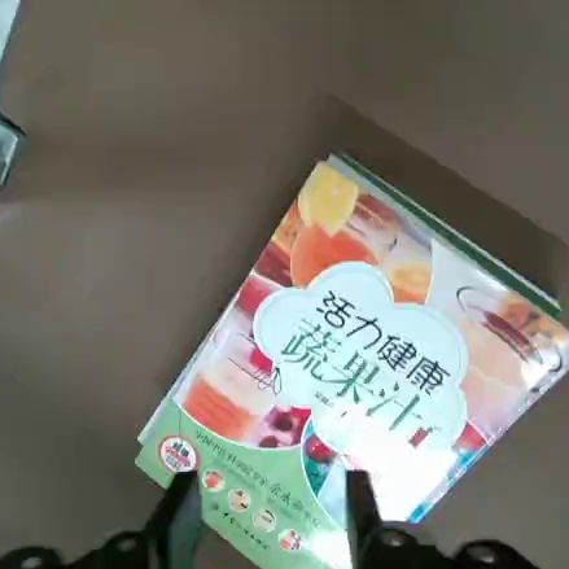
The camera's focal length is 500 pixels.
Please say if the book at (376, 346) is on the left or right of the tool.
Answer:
right
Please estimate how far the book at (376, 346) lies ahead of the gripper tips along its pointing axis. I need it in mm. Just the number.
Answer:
142
